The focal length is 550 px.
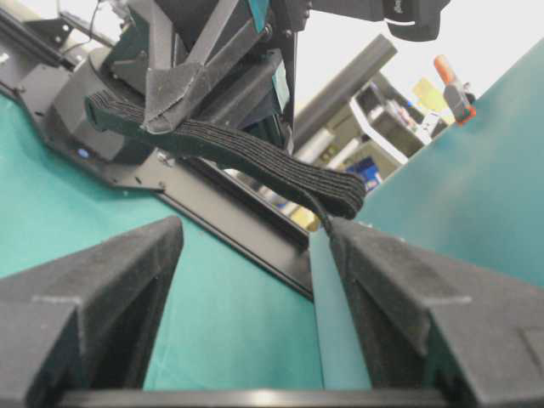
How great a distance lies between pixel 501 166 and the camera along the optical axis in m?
0.665

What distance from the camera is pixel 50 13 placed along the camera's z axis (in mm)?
951

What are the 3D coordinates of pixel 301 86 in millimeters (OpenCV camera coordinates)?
(162, -620, 2706)

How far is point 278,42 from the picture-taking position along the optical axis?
0.913 ft

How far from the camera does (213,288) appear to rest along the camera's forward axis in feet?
2.094

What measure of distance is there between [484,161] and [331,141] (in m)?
2.205

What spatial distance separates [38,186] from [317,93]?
87.52 inches

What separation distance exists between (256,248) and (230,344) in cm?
21.6

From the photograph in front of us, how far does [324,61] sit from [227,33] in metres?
2.533

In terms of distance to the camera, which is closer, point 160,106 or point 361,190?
point 361,190

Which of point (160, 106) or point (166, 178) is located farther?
point (166, 178)

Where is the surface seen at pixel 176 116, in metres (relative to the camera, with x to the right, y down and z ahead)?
(-0.032, -0.034, 0.192)

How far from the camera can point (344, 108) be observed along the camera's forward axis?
2.742 m

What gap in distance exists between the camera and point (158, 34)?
0.220 metres

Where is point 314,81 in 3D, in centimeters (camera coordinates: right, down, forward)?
(22.7, -64.1, 269.0)

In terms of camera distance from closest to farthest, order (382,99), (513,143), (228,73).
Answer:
(228,73), (513,143), (382,99)

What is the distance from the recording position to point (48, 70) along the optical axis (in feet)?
2.213

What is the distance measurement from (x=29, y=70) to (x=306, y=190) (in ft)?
2.064

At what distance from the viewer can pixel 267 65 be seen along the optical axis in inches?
10.00

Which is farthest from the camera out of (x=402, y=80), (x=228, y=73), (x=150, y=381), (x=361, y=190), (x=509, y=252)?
(x=402, y=80)

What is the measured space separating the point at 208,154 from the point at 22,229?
0.358 metres

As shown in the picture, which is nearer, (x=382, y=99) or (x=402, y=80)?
(x=382, y=99)

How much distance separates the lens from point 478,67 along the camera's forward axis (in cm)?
281.1
